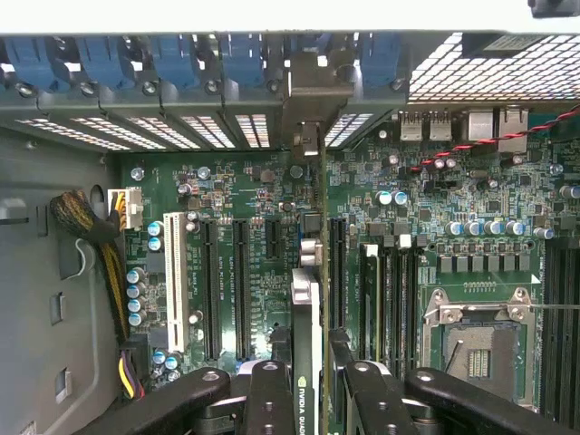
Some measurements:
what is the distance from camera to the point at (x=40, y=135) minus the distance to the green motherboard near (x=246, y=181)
-8.0 cm.
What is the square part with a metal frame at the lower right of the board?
It is a CPU socket.
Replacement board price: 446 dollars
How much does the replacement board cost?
The replacement board costs 446 dollars.
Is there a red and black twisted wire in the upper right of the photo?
Yes, a red and black twisted wire runs across the upper right.
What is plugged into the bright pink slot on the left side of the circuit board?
The long slot on the left side of the board is white, not pink, and nothing is plugged into it.
